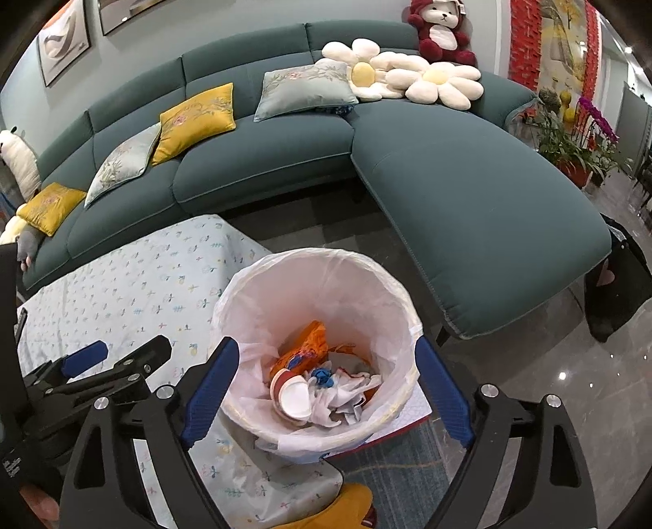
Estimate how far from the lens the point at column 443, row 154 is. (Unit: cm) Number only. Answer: 59.6
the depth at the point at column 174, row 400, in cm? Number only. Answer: 6.2
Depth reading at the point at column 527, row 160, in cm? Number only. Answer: 57.4
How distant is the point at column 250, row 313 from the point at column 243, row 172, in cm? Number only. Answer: 63.8
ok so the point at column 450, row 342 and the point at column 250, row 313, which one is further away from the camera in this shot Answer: point at column 450, row 342
